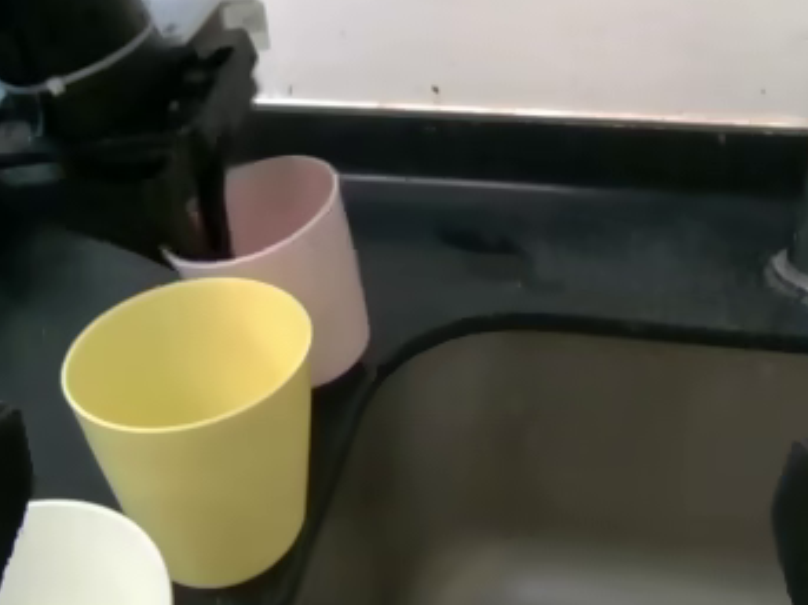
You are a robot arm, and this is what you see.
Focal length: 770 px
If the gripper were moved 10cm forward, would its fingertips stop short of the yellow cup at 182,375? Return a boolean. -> True
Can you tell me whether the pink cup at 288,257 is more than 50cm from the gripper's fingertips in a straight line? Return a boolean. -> False
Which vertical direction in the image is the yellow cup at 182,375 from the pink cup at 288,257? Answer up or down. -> Down
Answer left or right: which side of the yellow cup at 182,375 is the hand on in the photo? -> Right
